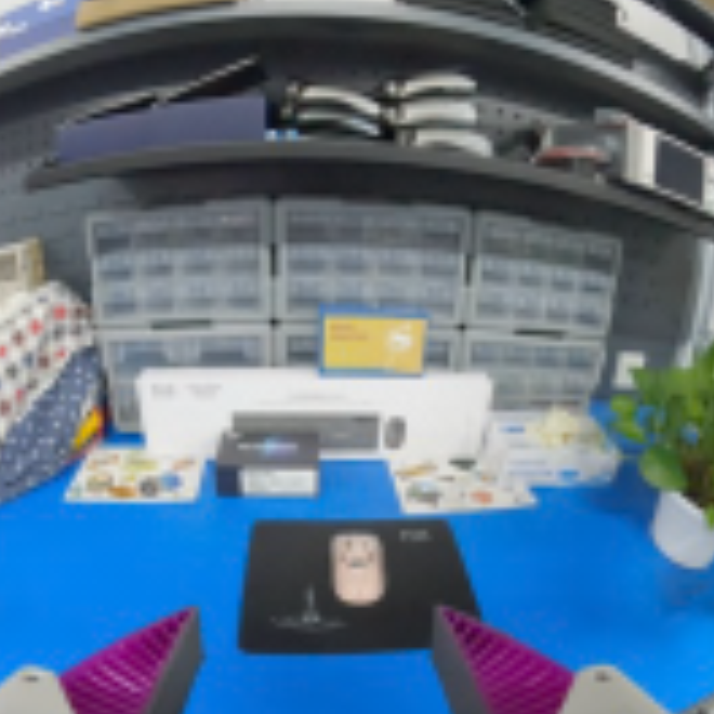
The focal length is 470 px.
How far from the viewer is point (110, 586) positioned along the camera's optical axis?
0.45 meters

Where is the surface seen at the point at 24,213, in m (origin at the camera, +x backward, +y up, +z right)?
(-0.737, 0.317, -0.640)

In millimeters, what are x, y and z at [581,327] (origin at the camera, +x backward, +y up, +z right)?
(-763, 64, 393)

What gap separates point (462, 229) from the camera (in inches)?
26.87

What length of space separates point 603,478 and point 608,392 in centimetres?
36.9

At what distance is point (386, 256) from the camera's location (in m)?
0.69

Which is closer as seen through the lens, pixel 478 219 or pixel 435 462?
pixel 478 219

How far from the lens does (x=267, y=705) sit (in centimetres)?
33.4

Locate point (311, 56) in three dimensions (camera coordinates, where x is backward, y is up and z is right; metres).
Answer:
(-0.702, 0.533, -0.063)

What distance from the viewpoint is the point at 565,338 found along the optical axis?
76.8 centimetres

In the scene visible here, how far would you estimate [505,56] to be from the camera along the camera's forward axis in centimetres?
70.7

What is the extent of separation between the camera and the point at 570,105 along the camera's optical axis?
0.76 metres

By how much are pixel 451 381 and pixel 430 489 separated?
0.16 meters

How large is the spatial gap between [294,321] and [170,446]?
27.5cm

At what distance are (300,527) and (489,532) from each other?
10.00 inches

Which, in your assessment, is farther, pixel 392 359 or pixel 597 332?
pixel 597 332

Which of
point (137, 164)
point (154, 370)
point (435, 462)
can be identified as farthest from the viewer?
point (435, 462)

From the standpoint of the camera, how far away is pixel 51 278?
2.604 feet

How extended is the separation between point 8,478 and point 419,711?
2.104 feet

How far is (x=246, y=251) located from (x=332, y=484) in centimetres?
36.4

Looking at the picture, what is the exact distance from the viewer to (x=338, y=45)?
699mm

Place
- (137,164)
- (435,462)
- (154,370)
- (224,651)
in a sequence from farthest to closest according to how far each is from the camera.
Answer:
(435,462), (154,370), (137,164), (224,651)

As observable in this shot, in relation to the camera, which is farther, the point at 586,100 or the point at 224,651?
the point at 586,100
